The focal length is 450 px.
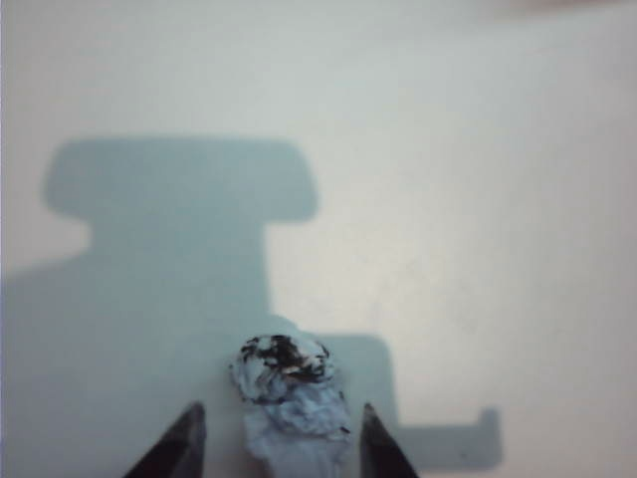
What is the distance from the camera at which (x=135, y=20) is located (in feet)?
0.490

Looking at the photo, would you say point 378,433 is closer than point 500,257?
Yes

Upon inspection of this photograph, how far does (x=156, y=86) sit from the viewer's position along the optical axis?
14.9cm

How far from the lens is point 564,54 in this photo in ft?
0.507

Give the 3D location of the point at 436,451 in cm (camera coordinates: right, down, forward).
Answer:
(3.6, 6.9, 14.8)

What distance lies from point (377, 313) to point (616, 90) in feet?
0.366

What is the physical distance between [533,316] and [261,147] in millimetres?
106

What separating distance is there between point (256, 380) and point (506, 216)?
0.096m

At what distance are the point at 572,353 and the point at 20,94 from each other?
0.656ft

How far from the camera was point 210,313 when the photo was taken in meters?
0.147

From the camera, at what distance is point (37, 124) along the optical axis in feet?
0.482

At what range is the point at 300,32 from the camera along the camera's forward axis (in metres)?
0.151

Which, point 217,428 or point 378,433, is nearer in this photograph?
point 378,433

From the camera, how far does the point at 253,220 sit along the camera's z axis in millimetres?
149

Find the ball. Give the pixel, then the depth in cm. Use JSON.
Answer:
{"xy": [290, 383], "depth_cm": 12.8}

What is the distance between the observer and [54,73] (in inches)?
5.82

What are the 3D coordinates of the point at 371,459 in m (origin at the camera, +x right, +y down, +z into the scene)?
(0.008, 0.039, 0.080)

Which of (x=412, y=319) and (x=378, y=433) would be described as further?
(x=412, y=319)
